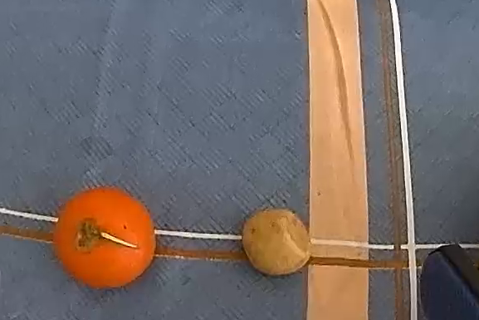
Please check if the small brown fruit at (276,243)'s width goes beyond 40 mm.
=> No
Where along the depth axis is the small brown fruit at (276,243), counting from the camera? Answer in a sentence.
=> It's about 172 mm away.
From where this photo was taken, how far away is the small orange at (105,231)? Tell me briefly.
=> About 162 mm from the camera.
